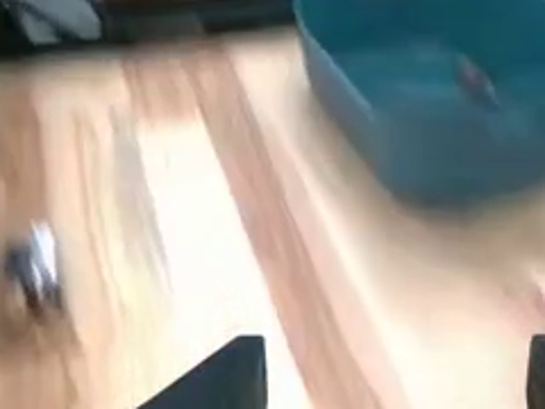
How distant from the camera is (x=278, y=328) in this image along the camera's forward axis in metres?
0.346

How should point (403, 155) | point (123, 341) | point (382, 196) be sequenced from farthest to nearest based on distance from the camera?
point (382, 196), point (403, 155), point (123, 341)

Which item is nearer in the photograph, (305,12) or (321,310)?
(321,310)

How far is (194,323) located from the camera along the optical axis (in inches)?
13.77

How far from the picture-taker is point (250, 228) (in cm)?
40.4

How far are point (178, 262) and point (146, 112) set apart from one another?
152 millimetres

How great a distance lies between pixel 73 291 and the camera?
1.209 feet

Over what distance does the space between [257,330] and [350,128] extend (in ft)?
0.509

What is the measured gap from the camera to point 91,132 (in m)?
0.483

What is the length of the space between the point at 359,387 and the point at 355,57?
0.954 feet

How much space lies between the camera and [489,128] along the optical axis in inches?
14.48

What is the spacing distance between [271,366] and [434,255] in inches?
4.44

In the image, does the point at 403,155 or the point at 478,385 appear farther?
the point at 403,155

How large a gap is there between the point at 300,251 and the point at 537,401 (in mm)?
294

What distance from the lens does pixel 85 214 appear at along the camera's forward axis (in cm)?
41.6

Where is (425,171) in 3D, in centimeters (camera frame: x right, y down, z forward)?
(8.2, -1.7, 38.6)

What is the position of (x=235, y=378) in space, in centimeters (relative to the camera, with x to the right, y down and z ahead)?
(-0.4, 2.1, 8.8)

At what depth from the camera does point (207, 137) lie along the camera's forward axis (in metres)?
0.476

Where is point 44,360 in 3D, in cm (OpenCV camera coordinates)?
(-10.2, 7.0, 33.4)

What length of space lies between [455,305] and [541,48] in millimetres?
193

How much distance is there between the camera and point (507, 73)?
489 millimetres

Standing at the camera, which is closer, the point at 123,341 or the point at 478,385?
the point at 478,385

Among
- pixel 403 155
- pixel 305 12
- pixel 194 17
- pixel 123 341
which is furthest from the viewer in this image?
pixel 194 17
